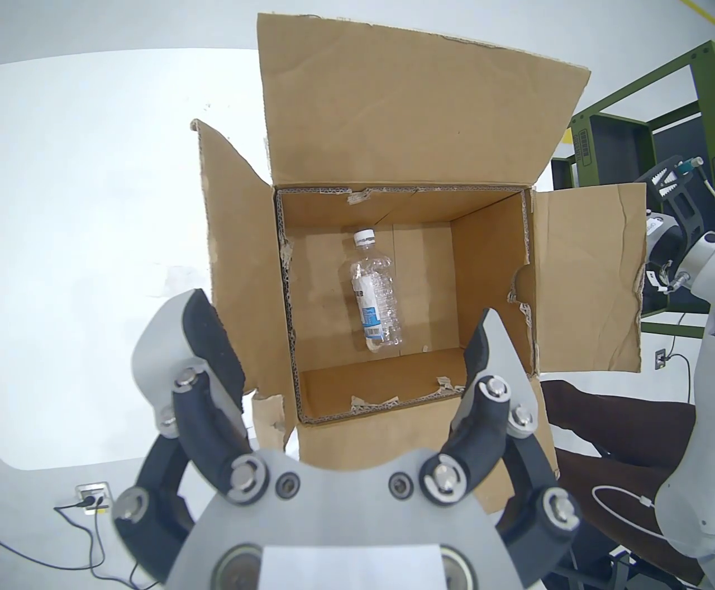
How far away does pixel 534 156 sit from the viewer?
0.28 meters

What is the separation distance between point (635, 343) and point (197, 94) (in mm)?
670

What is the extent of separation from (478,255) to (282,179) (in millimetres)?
308

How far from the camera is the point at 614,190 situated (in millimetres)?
284

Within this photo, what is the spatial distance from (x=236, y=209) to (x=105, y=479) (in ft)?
4.25

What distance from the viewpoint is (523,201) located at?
1.044 ft

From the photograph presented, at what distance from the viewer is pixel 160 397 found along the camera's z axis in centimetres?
8.2

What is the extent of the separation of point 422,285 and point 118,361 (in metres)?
0.47

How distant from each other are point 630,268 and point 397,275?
291 millimetres

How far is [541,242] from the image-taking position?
31.7 cm

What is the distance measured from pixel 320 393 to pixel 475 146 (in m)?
0.32

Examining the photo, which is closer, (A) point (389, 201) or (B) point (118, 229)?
(A) point (389, 201)

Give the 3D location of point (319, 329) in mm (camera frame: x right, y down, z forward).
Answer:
(-45, 49, 418)

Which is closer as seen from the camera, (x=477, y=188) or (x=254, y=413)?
(x=254, y=413)

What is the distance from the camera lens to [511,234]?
1.118 ft

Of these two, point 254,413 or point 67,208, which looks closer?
point 254,413

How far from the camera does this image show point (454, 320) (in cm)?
46.9

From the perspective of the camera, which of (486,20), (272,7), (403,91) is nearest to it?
(403,91)

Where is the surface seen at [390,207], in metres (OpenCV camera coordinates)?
(0.053, -0.115, 0.339)

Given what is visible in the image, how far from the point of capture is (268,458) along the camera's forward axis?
0.06 m

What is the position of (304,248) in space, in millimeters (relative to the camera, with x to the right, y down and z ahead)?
(-66, -75, 408)

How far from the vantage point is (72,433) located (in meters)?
0.35

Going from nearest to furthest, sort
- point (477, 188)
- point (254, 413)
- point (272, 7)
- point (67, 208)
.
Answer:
point (254, 413) < point (477, 188) < point (67, 208) < point (272, 7)
